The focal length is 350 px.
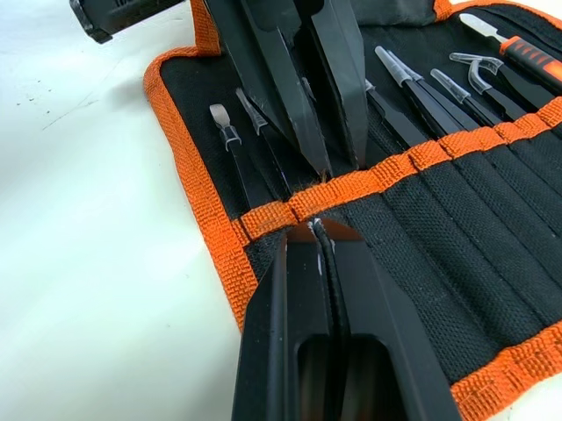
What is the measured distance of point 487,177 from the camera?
0.126m

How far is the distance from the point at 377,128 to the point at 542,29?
0.133 meters

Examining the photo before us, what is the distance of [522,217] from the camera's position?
0.117 m

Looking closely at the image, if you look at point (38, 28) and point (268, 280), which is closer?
point (268, 280)

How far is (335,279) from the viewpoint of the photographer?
0.067 meters

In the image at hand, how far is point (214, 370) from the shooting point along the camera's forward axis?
0.096 m

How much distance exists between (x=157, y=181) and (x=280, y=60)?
6.4 cm

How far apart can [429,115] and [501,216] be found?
51 millimetres

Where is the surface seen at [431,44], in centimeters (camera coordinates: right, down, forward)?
(8.2, -8.9, 18.5)

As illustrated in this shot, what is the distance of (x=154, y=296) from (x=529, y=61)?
200 mm

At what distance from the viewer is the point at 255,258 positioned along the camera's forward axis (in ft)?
0.348

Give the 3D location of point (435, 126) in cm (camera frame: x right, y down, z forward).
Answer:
(6.3, -3.3, 14.0)

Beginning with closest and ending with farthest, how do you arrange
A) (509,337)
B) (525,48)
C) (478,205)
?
(509,337) < (478,205) < (525,48)

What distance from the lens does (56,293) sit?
0.107m

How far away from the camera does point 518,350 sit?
9.0 cm

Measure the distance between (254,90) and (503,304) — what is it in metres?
0.096

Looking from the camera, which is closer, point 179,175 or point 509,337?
point 509,337

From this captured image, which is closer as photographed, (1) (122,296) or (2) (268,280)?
(2) (268,280)

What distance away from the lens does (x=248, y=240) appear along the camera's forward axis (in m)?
0.109

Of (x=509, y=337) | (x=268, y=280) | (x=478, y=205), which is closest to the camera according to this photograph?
(x=268, y=280)

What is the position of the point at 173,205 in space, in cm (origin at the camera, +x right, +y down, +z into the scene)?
(-3.8, -0.1, 12.4)

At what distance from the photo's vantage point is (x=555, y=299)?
99 millimetres

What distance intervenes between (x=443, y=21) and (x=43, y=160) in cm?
21.8
